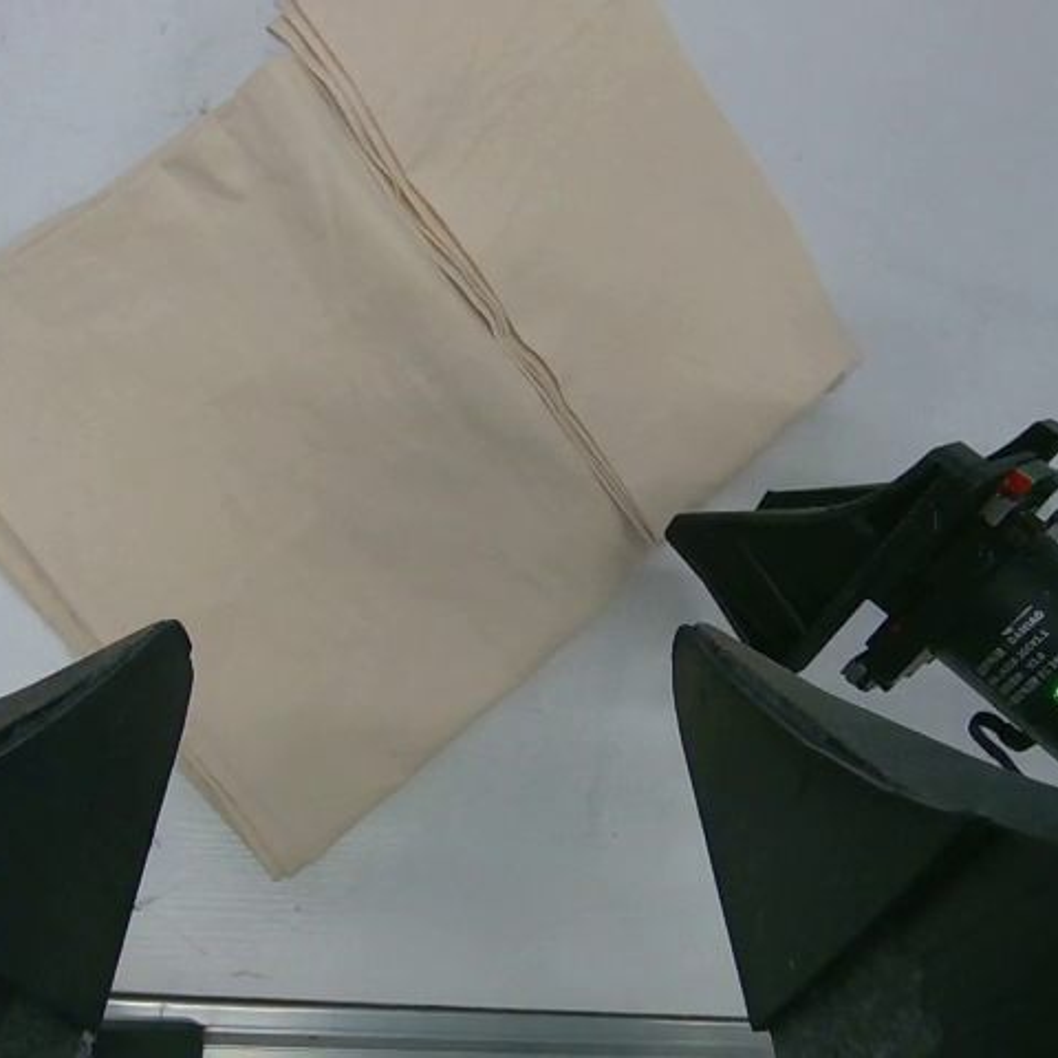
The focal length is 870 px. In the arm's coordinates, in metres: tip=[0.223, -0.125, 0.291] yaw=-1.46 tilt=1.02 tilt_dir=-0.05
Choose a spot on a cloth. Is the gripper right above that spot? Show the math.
Cloth: pixel (358, 391)
Where the gripper would land: (307, 637)
Offset right in the image ≈ 0.020 m
Offset up in the image ≈ 0.120 m
Image right, in the arm's axes = (cos(yaw), sin(yaw)) = (cos(-1.46), sin(-1.46)) = (0.111, -0.994)
Image up, in the arm's axes = (-sin(yaw), cos(yaw)) = (0.994, 0.111)
Move = offset right * image right + offset up * image up = 0.020 * (0.111, -0.994) + 0.120 * (0.994, 0.111) = (0.121, -0.007) m
Target = tip + move = (0.223, -0.125) + (0.121, -0.007) = (0.344, -0.132) m
Length of the move = sqrt(0.121^2 + (-0.007)^2) = 0.121 m
Lined up (within 0.02 m)? 0.121 >= 0.02, so no
